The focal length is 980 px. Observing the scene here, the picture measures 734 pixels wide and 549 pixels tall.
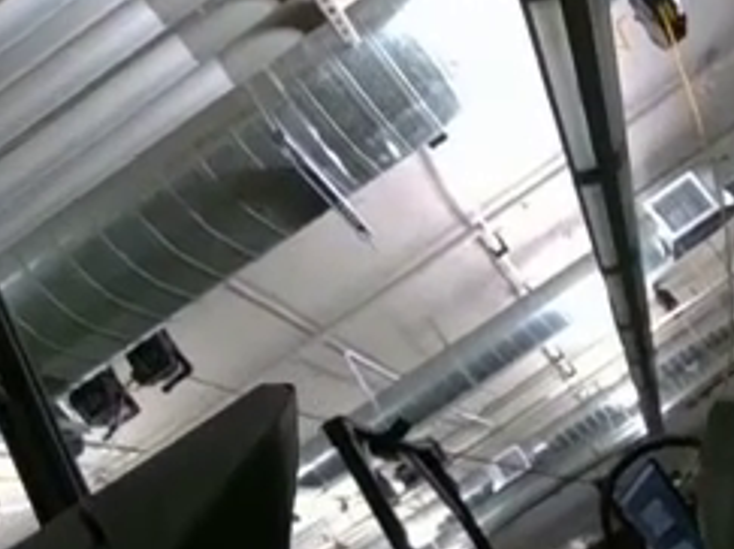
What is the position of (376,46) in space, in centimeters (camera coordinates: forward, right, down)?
(269.2, 2.8, -62.9)

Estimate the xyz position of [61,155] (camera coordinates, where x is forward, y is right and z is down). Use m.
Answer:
(2.309, -0.706, -0.279)

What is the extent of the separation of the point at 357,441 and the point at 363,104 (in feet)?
3.422

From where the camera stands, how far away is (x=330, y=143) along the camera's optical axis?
287.3 cm

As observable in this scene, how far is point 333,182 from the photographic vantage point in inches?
117.99

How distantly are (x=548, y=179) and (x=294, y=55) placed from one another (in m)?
2.418

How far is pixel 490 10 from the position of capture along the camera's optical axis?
2.799m

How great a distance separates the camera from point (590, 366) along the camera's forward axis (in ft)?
19.835

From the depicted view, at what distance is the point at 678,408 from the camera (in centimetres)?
616.3

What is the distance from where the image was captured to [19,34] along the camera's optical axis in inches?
78.12

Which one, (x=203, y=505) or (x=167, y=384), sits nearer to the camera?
(x=203, y=505)

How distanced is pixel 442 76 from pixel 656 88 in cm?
199.3

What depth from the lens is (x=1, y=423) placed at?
0.801 meters

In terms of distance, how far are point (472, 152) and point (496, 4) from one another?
1447 millimetres

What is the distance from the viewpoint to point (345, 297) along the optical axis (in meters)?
4.773

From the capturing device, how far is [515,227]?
198.93 inches

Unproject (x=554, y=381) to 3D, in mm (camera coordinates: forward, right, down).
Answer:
(6027, 1163, 658)

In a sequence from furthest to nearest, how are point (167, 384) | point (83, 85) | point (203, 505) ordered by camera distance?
point (167, 384) → point (83, 85) → point (203, 505)

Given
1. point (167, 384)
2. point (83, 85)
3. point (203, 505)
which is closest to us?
point (203, 505)

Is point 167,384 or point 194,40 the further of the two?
point 167,384

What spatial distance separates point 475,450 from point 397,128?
360.3cm

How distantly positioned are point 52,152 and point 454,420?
409.1cm
